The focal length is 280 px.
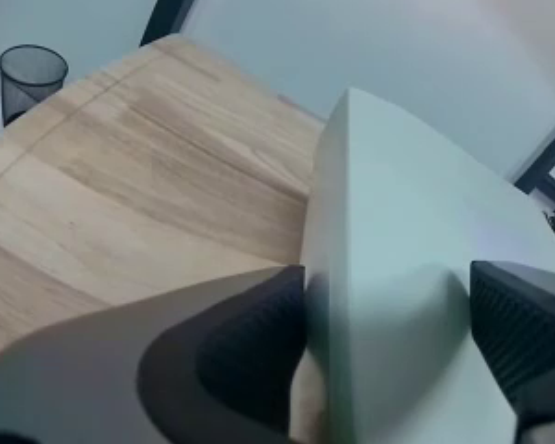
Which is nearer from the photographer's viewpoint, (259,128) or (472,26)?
(259,128)

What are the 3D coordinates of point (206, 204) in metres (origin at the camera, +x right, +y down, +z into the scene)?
(-0.064, -0.015, 0.271)

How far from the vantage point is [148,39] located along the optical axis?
2.366 ft

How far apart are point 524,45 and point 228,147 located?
1.081 m

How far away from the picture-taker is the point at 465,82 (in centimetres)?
74.0

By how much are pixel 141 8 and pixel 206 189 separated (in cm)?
79.4

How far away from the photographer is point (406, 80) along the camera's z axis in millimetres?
775

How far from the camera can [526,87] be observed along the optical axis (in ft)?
2.306

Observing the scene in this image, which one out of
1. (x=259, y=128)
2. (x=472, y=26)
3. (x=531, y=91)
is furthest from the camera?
(x=531, y=91)

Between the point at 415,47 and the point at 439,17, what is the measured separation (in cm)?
12.9

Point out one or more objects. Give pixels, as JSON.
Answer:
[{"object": "folder", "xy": [391, 250]}]

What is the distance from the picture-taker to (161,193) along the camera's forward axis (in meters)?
0.254

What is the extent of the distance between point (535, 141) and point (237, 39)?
1.321 m

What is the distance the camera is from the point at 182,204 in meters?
0.258

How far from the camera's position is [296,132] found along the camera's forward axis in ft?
1.438

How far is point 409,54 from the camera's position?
710 millimetres

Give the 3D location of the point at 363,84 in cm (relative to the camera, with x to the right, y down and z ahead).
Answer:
(26.0, -44.5, 80.8)

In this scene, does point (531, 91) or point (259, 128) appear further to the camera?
point (531, 91)
